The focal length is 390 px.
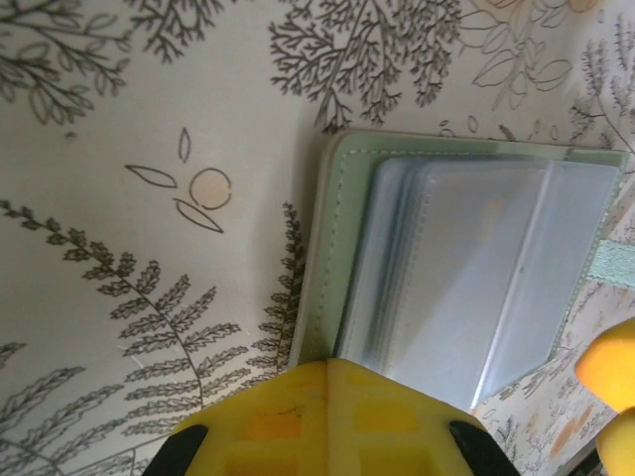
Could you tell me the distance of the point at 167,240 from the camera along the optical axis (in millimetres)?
64

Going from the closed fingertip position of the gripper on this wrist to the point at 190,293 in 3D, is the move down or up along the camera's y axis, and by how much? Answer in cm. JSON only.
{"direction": "up", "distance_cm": 2.4}

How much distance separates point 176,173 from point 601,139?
0.168 meters

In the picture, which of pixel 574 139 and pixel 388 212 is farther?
pixel 574 139

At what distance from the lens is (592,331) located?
250 mm

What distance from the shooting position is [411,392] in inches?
2.89

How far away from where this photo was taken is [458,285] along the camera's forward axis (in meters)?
0.105

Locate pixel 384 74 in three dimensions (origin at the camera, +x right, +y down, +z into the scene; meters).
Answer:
(0.013, -0.034, 0.079)

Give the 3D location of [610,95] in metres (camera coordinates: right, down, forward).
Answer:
(0.110, -0.054, 0.146)

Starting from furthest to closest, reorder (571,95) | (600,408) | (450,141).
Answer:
1. (600,408)
2. (571,95)
3. (450,141)

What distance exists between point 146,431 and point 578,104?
0.160m

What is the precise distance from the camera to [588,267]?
17.6cm

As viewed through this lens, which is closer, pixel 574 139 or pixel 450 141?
pixel 450 141

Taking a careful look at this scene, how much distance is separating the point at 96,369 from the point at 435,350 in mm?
84

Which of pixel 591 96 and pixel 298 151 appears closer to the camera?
pixel 298 151

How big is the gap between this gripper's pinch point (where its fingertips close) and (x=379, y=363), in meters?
0.014

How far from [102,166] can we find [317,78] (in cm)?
3.9

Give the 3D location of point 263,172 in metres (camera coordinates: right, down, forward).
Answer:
(-0.010, -0.012, 0.070)

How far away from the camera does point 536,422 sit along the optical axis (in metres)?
0.247

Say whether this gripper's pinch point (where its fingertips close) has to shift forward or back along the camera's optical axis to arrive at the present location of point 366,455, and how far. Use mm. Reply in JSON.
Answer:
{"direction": "back", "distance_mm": 36}

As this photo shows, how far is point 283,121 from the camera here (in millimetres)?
69

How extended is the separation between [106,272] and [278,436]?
0.130 feet

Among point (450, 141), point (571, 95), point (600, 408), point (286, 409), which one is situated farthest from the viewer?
point (600, 408)

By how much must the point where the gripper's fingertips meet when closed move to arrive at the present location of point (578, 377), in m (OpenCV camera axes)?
(0.066, 0.002, 0.007)

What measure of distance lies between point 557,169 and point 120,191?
12.4cm

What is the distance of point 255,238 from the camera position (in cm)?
7.4

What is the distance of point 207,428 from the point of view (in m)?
0.063
